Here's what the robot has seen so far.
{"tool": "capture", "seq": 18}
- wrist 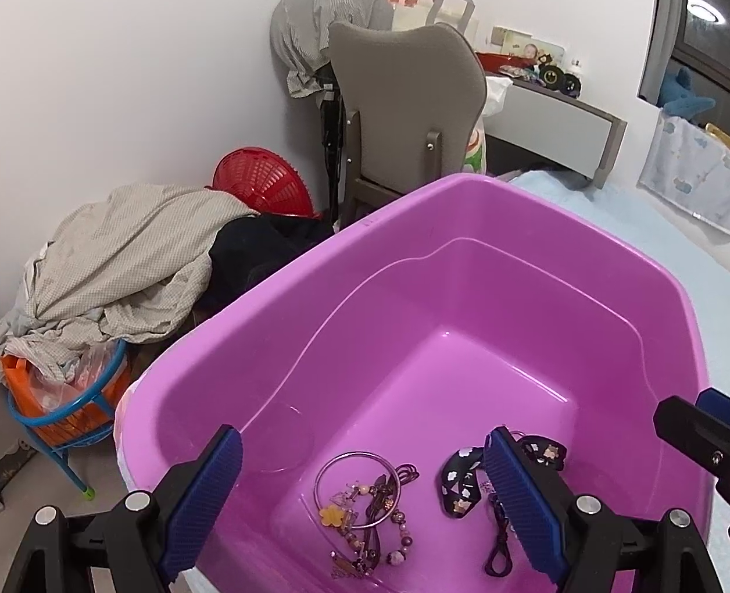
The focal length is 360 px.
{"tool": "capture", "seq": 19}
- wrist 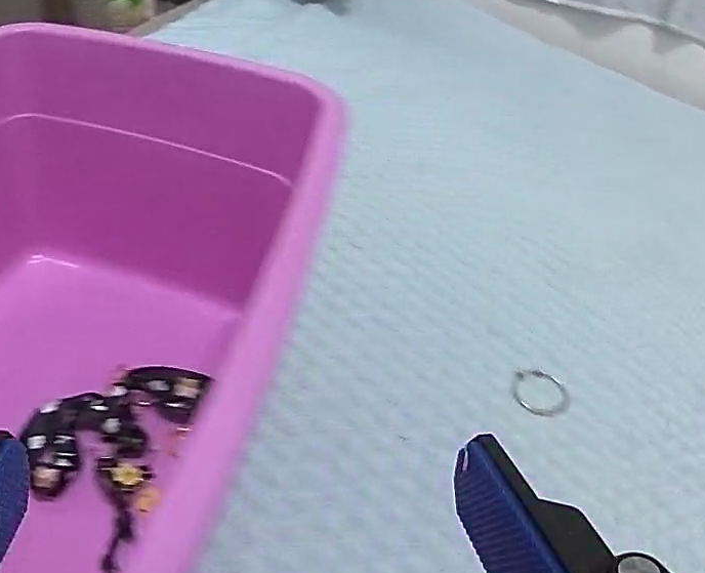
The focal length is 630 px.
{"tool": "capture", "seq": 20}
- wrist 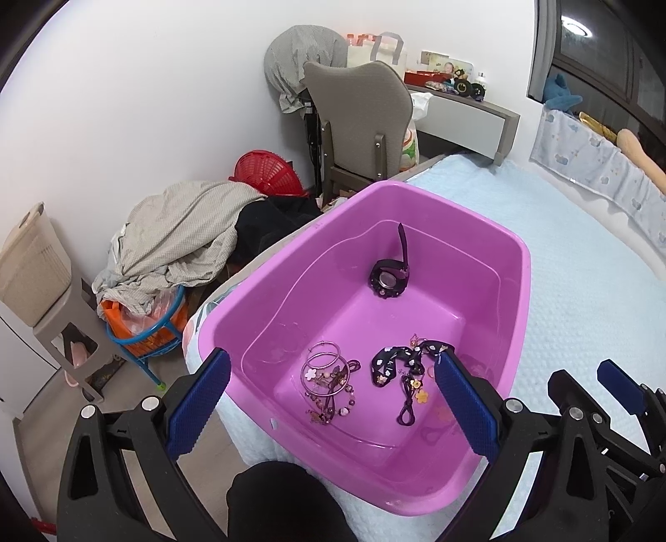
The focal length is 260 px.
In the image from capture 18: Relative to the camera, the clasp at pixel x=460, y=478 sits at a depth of 0.269 metres.
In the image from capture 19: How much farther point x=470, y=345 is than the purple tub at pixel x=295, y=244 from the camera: 0.258 metres.
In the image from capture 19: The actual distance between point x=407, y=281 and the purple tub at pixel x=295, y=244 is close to 0.307 metres.
